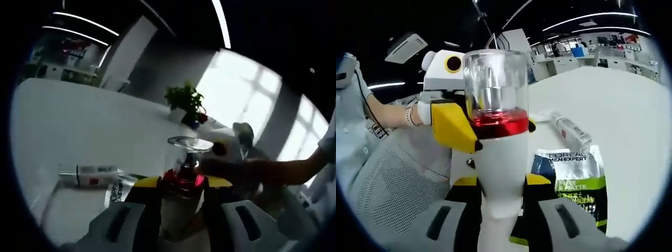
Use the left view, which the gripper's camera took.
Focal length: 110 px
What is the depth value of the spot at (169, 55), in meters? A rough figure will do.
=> It's about 2.44 meters away.
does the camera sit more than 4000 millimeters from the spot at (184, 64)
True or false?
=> false
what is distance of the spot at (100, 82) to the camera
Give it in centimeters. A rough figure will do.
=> It's 181 centimeters away.
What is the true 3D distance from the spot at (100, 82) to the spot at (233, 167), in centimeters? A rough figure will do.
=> I get 267 centimeters.
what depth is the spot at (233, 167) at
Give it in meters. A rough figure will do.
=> Its depth is about 0.16 meters.
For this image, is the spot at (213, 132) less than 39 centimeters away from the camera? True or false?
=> true
